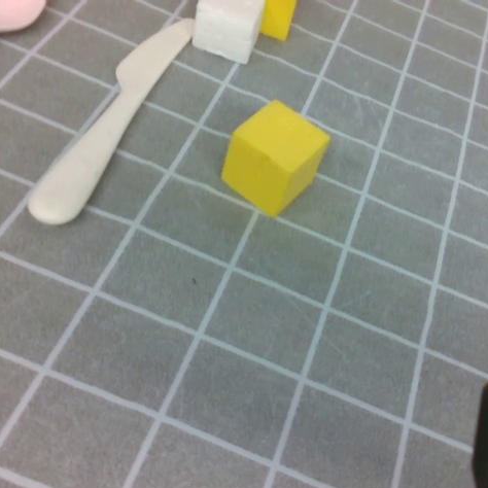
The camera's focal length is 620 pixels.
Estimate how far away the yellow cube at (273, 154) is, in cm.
30.4
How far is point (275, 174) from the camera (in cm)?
29.3
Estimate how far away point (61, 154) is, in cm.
30.5
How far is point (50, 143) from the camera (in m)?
0.307
